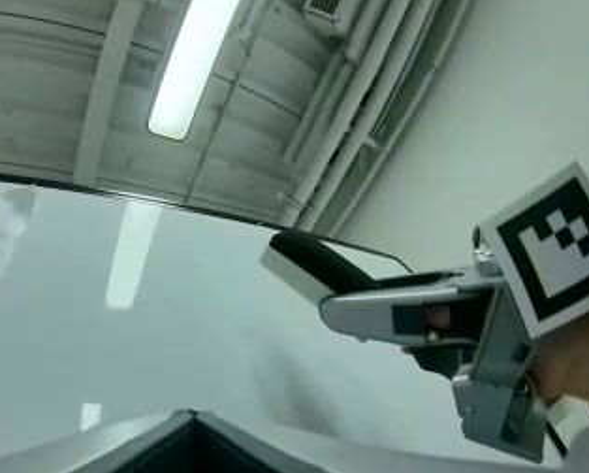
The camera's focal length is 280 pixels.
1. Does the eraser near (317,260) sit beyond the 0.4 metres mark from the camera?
no
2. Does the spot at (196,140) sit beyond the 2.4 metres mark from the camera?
no
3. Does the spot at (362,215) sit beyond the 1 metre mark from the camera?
yes
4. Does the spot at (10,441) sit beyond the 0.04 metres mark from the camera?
yes
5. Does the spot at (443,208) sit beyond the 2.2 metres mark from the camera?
no
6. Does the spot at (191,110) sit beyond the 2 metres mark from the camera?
no
